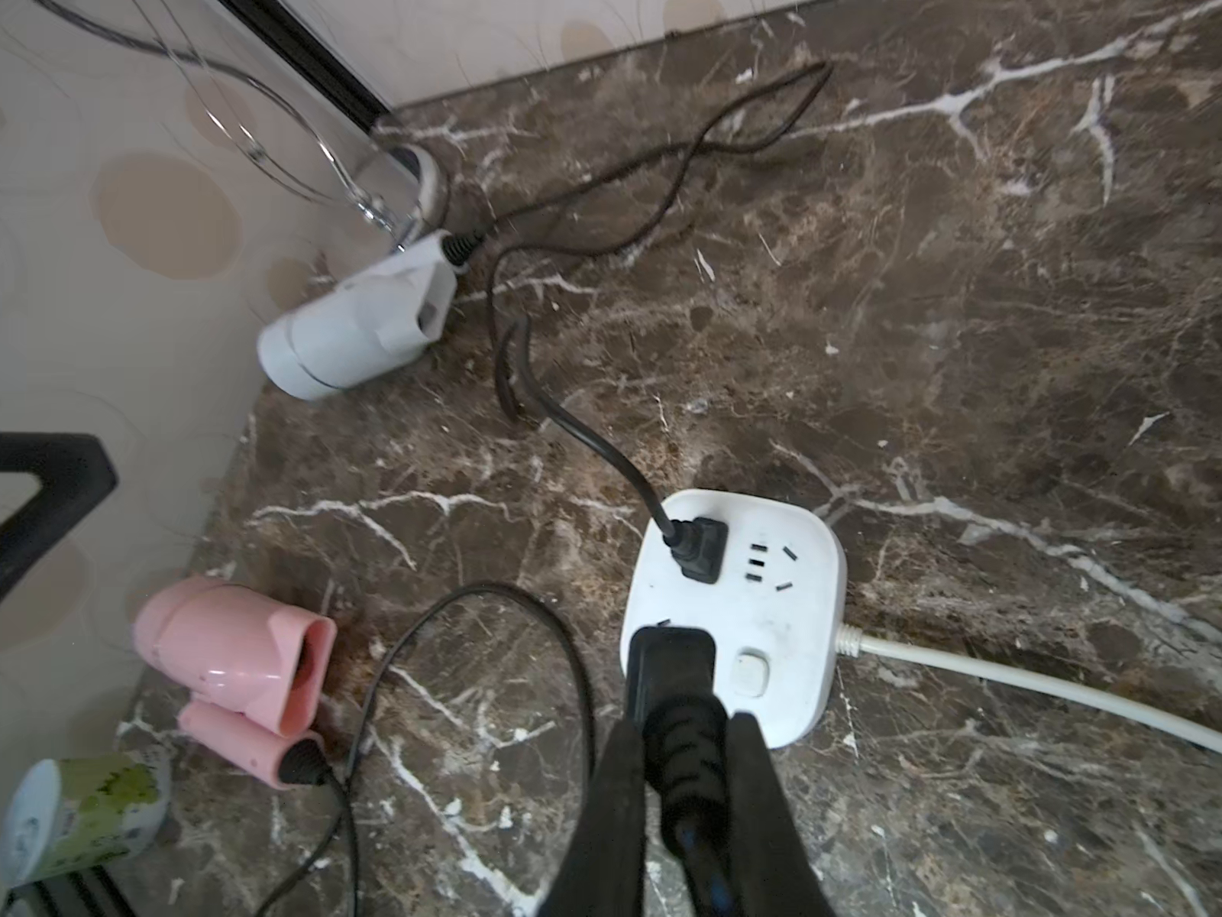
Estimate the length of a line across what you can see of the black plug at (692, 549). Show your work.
Real size ≈ 2.8 cm
Edge pixels: (686, 577), (700, 516)
Apparent size = √((700 - 686)² + (577 - 516)²) = 63 px
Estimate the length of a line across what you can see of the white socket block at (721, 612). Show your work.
Real size ≈ 9.8 cm
Edge pixels: (630, 593), (835, 637)
Apparent size = √((835 - 630)² + (637 - 593)²) = 210 px
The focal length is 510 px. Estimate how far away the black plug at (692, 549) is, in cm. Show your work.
Depth = focal length × real size / apparent size = 510 × 2.8 / 63 = 22.7 cm
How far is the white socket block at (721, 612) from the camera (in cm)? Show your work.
Depth = focal length × real size / apparent size = 510 × 9.8 / 210 = 23.8 cm
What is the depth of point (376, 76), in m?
0.577
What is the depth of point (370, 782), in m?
0.326
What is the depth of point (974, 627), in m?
0.217
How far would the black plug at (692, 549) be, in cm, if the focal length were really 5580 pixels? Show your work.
Depth = focal length × real size / apparent size = 5580 × 2.8 / 63 = 248.0 cm
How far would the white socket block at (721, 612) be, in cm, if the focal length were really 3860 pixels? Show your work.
Depth = focal length × real size / apparent size = 3860 × 9.8 / 210 = 180.1 cm
